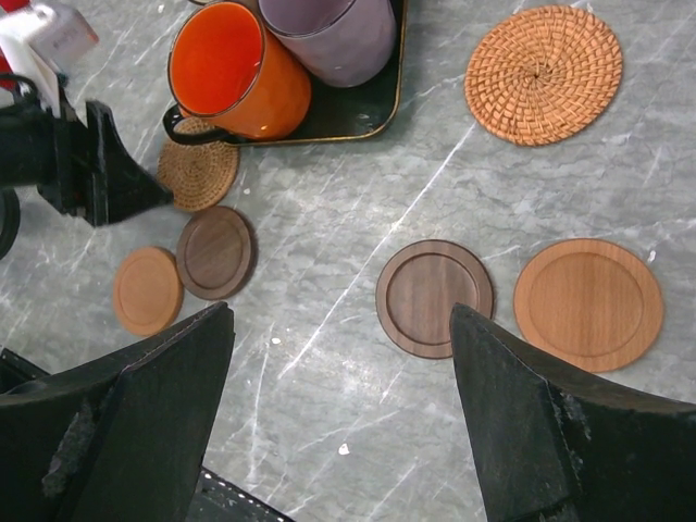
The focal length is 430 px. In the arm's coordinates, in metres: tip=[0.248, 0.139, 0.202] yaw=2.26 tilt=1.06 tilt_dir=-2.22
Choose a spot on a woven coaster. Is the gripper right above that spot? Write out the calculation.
Woven coaster: pixel (545, 71)
Spot straight below the gripper: (449, 316)
Error right in the image ≈ 0.077 m
Error up in the image ≈ 0.179 m
Image right, in the arm's axes = (cos(yaw), sin(yaw)) = (cos(2.26), sin(2.26)) = (-0.636, 0.772)
Image up, in the arm's axes = (-sin(yaw), cos(yaw)) = (-0.772, -0.636)
Move = error right × image right + error up × image up = 0.077 × (-0.636, 0.772) + 0.179 × (-0.772, -0.636) = (-0.187, -0.054) m
Target = tip + move = (0.248, 0.139) + (-0.187, -0.054) = (0.061, 0.085) m
Distance to move = √((-0.187)² + (-0.054)²) = 0.195 m
Lined up (within 0.02 m)? 0.195 ≥ 0.02, so no
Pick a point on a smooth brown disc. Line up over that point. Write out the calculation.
Smooth brown disc: pixel (433, 274)
Spot straight below the gripper: (449, 316)
Error right in the image ≈ -0.010 m
Error up in the image ≈ 0.032 m
Image right, in the arm's axes = (cos(yaw), sin(yaw)) = (cos(2.26), sin(2.26)) = (-0.636, 0.772)
Image up, in the arm's axes = (-sin(yaw), cos(yaw)) = (-0.772, -0.636)
Move = error right × image right + error up × image up = -0.010 × (-0.636, 0.772) + 0.032 × (-0.772, -0.636) = (-0.018, -0.028) m
Target = tip + move = (0.248, 0.139) + (-0.018, -0.028) = (0.230, 0.111) m
Distance to move = √((-0.018)² + (-0.028)²) = 0.033 m
Lined up already (within 0.02 m)? 0.033 ≥ 0.02, so no
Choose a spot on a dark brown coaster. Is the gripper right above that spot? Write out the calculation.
Dark brown coaster: pixel (215, 249)
Spot straight below the gripper: (449, 316)
Error right in the image ≈ -0.216 m
Error up in the image ≈ 0.064 m
Image right, in the arm's axes = (cos(yaw), sin(yaw)) = (cos(2.26), sin(2.26)) = (-0.636, 0.772)
Image up, in the arm's axes = (-sin(yaw), cos(yaw)) = (-0.772, -0.636)
Move = error right × image right + error up × image up = -0.216 × (-0.636, 0.772) + 0.064 × (-0.772, -0.636) = (0.088, -0.207) m
Target = tip + move = (0.248, 0.139) + (0.088, -0.207) = (0.336, -0.068) m
Distance to move = √(0.088² + (-0.207)²) = 0.225 m
Lined up (within 0.02 m)? 0.225 ≥ 0.02, so no
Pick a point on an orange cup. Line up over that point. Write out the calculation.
Orange cup: pixel (235, 81)
Spot straight below the gripper: (449, 316)
Error right in the image ≈ -0.172 m
Error up in the image ≈ 0.205 m
Image right, in the arm's axes = (cos(yaw), sin(yaw)) = (cos(2.26), sin(2.26)) = (-0.636, 0.772)
Image up, in the arm's axes = (-sin(yaw), cos(yaw)) = (-0.772, -0.636)
Move = error right × image right + error up × image up = -0.172 × (-0.636, 0.772) + 0.205 × (-0.772, -0.636) = (-0.049, -0.263) m
Target = tip + move = (0.248, 0.139) + (-0.049, -0.263) = (0.199, -0.124) m
Distance to move = √((-0.049)² + (-0.263)²) = 0.268 m
Lined up already (within 0.02 m)? 0.268 ≥ 0.02, so no
